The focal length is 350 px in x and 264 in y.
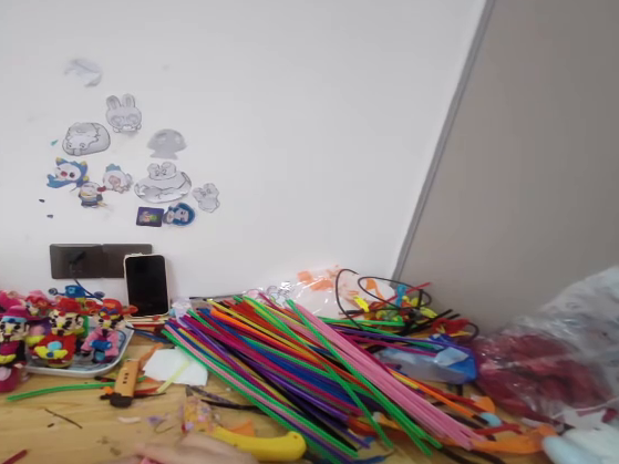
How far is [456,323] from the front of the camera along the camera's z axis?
0.665 metres

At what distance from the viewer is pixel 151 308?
63.7 centimetres

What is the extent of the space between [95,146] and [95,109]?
7.0cm

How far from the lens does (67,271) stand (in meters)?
0.517

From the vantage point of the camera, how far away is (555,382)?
1.711 feet

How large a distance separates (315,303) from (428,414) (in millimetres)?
292

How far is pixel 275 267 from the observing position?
1.526 m

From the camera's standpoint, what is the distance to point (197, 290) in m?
1.285

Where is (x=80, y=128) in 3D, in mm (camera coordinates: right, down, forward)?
(-336, -206, 449)

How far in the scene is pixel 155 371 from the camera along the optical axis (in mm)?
429

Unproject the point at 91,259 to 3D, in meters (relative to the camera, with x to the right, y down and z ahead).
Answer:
(-0.372, 0.063, 0.527)

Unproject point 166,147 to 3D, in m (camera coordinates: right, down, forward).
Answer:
(-0.227, -0.180, 0.522)

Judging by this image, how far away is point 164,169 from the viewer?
0.534 metres

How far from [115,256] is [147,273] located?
0.071 meters

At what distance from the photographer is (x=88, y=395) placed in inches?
14.46

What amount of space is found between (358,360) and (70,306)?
1.264 ft

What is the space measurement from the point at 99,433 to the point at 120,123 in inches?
20.91

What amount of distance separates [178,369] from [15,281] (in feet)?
1.144
